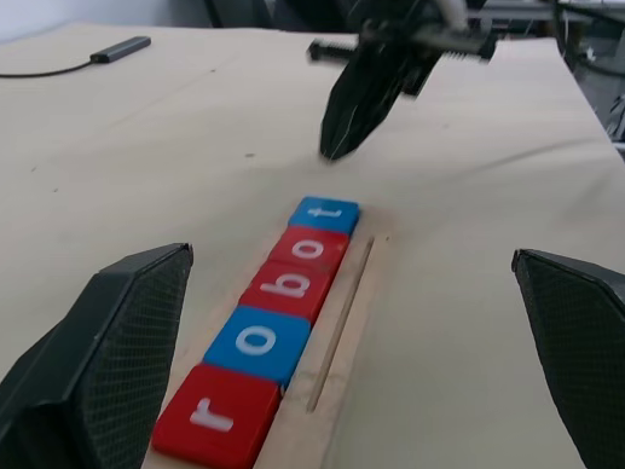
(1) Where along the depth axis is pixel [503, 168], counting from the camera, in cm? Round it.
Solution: Approx. 34 centimeters.
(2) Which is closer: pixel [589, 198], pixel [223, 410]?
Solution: Pixel [223, 410].
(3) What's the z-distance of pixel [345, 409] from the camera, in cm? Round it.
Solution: Approx. 17 centimeters.
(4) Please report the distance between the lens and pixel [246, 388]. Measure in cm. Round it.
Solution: Approx. 17 centimeters.
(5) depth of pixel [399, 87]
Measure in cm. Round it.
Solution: Approx. 28 centimeters.
